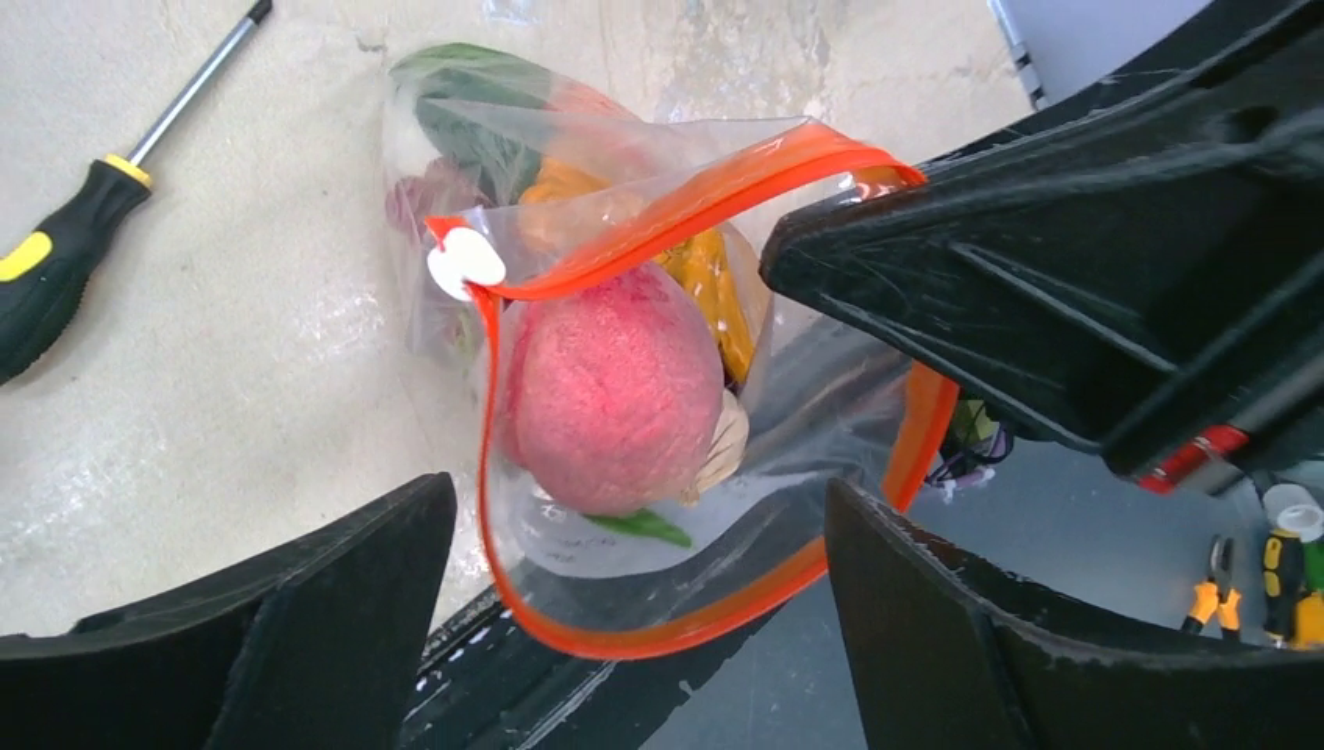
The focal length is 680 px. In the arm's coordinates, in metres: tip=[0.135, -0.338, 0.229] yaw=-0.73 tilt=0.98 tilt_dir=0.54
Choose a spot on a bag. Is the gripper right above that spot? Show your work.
Bag: pixel (687, 399)
Spot straight below the gripper: (600, 480)
Offset right in the picture ≈ 0.017 m
Offset up in the picture ≈ 0.021 m
Picture right, in the arm's axes = (cos(yaw), sin(yaw)) = (cos(-0.73), sin(-0.73)) = (0.745, -0.667)
Picture up, in the arm's axes = (-sin(yaw), cos(yaw)) = (0.667, 0.745)
Move = offset right × picture right + offset up × picture up = 0.017 × (0.745, -0.667) + 0.021 × (0.667, 0.745) = (0.027, 0.004) m
Goal = tip + move = (0.135, -0.338) + (0.027, 0.004) = (0.162, -0.334) m
Length of the move = √(0.027² + 0.004²) = 0.027 m
Lined up (within 0.02 m)? 0.027 ≥ 0.02, so no
